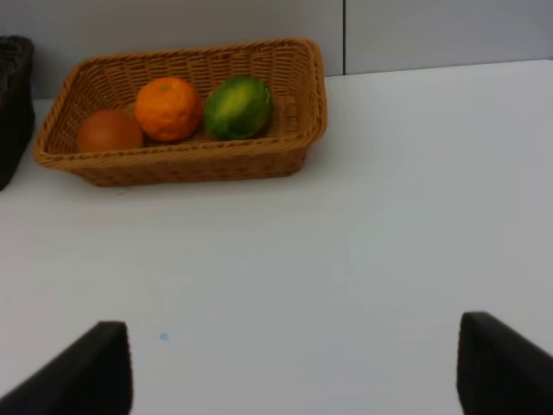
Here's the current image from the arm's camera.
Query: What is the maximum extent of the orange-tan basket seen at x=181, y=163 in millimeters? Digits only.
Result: 288
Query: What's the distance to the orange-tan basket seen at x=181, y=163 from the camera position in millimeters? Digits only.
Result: 511
